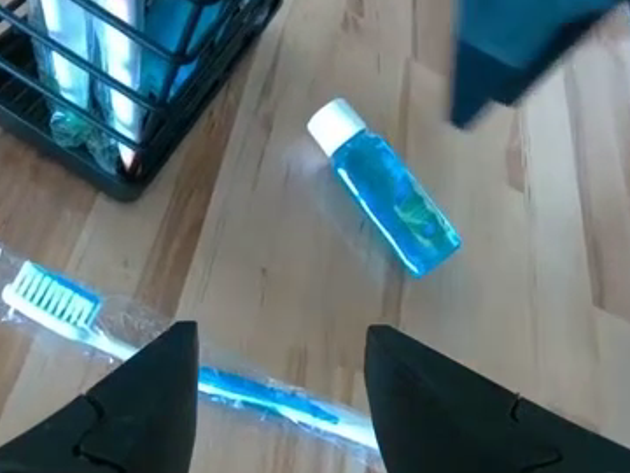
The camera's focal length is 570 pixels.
farther from viewpoint the point at (555, 281) vs the wrapped toothbrush seen at (123, 333) ... The point at (555, 281).
farther-by the point at (434, 28) vs the point at (263, 111) ... 11.2 centimeters.
the point at (427, 324) distance from lens ... 27.0 centimeters.
the wrapped toothbrush seen at (123, 333)–the point at (490, 465) distance ... 15.6 centimeters.
the point at (490, 465) distance from lens ... 6.6 centimeters.
depth to the point at (196, 81) ... 21.3 centimeters.
depth reading for the point at (499, 352) ... 28.4 centimeters.
